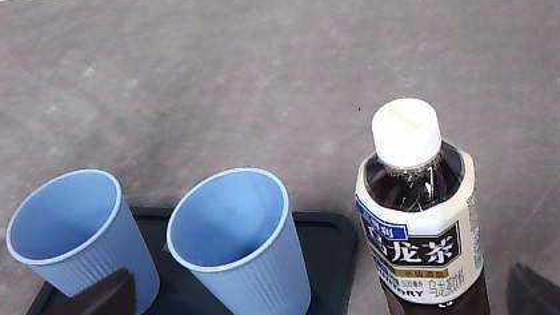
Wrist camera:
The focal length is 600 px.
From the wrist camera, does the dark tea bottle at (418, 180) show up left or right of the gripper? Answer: right
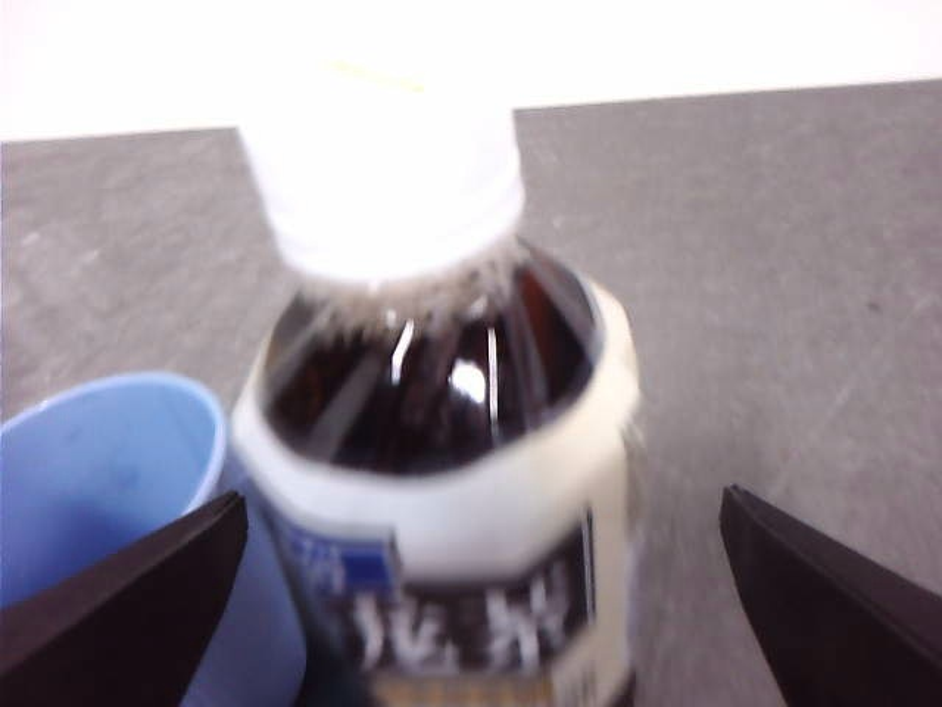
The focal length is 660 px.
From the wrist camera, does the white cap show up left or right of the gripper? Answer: left
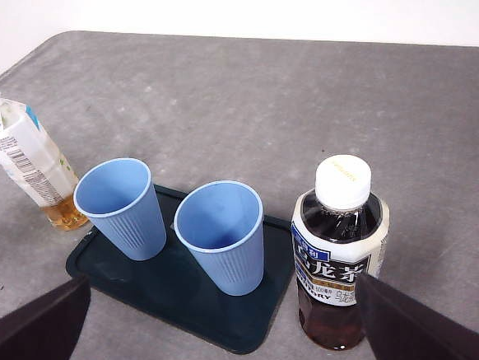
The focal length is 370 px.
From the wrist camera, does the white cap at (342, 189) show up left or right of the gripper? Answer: right
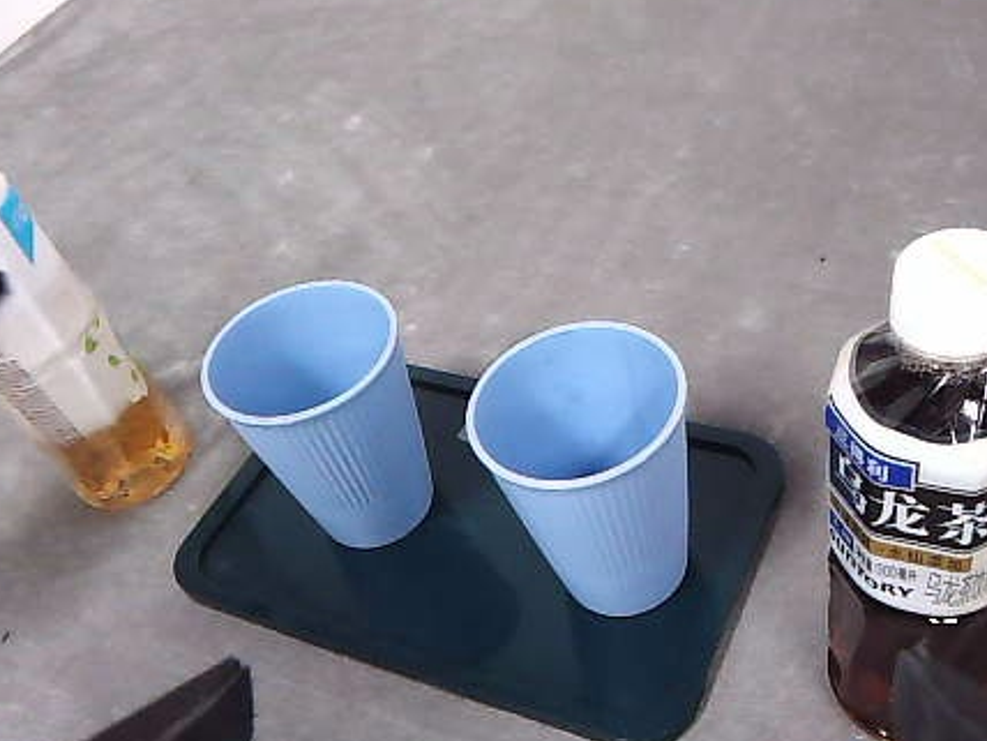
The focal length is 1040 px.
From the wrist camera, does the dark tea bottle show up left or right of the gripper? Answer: right
